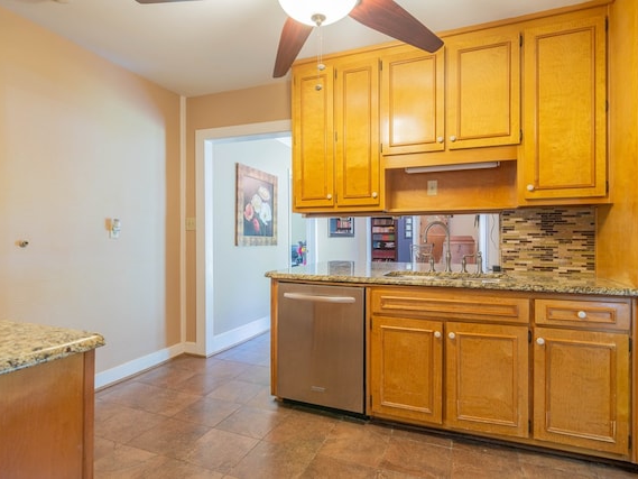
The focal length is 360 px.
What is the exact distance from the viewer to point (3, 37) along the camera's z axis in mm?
2114

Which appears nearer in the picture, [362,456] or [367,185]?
[362,456]

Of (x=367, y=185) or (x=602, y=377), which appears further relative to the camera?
(x=367, y=185)

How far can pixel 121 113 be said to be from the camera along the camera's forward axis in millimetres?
2828

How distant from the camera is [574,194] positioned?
200cm

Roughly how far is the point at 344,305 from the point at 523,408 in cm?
106

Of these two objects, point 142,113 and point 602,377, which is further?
point 142,113

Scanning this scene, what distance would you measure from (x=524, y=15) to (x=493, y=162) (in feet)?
2.75

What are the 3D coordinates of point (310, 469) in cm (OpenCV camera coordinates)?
(-4, 110, 173)

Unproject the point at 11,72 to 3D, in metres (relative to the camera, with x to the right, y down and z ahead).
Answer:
(-1.82, -0.99, 2.15)

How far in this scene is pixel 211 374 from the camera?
2921mm

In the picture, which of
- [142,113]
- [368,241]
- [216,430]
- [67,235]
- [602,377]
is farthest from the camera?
[368,241]

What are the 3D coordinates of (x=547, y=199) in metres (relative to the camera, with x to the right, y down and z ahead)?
(1.30, -0.23, 2.06)

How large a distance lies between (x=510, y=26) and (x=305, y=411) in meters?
2.65

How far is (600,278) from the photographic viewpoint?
2.05 metres

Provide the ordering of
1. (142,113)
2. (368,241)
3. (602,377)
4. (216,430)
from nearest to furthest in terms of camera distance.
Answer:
(602,377) < (216,430) < (142,113) < (368,241)

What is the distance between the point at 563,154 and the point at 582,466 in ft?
5.26

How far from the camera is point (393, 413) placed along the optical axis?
209 centimetres

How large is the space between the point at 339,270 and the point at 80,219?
1833 mm

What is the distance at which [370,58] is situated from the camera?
2.44m

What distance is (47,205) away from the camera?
232cm

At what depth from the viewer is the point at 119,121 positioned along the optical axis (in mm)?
2809

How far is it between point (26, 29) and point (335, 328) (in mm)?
2627
